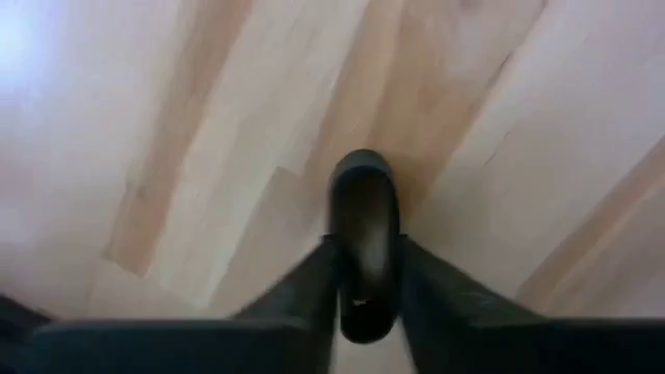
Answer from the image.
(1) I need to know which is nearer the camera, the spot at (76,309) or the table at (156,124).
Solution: For the spot at (76,309) versus the table at (156,124), closer to the camera is the table at (156,124).
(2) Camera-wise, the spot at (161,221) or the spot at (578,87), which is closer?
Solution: Between the spot at (161,221) and the spot at (578,87), the lens is nearest to the spot at (578,87).
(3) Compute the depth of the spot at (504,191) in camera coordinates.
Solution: The camera is separated from the spot at (504,191) by 9.6 centimeters.
